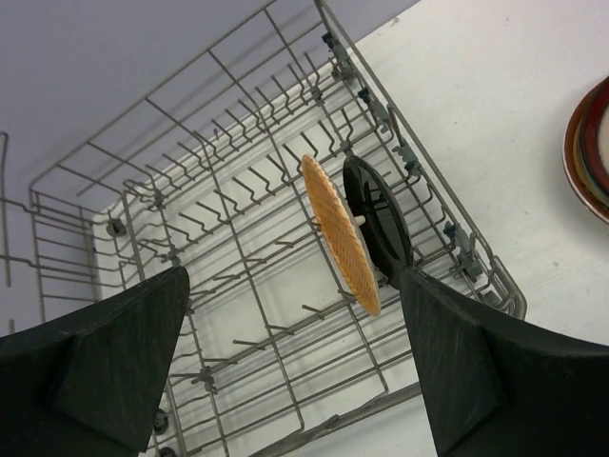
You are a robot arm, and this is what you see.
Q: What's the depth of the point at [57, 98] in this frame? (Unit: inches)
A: 18.5 in.
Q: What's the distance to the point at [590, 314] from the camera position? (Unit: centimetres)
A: 36.8 cm.
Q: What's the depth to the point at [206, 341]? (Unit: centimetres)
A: 53.4 cm.
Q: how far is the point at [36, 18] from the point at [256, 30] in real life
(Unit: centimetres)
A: 24.4 cm.
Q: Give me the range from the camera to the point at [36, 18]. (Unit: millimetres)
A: 391 mm.
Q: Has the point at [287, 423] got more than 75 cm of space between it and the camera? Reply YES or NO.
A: NO.
